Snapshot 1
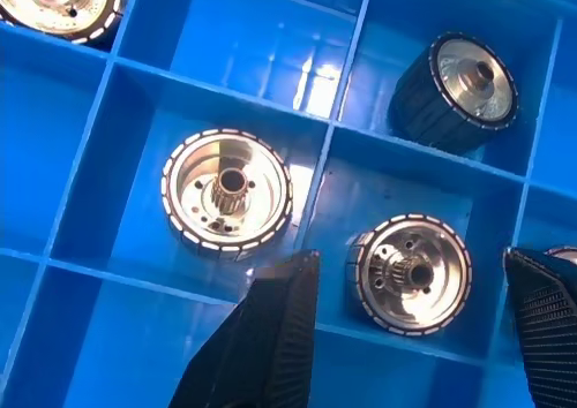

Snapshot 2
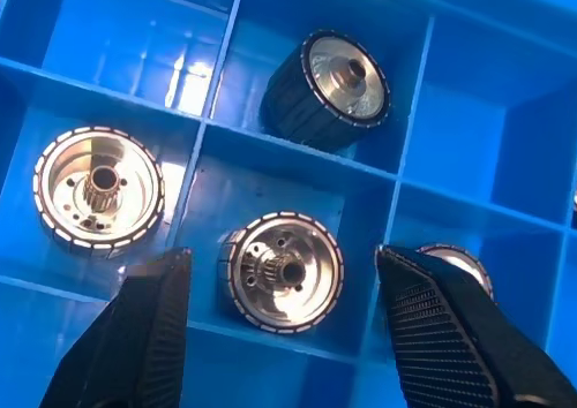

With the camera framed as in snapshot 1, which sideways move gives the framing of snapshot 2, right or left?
Right.
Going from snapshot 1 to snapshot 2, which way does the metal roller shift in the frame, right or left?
Left.
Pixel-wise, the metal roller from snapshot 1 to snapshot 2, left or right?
Left.
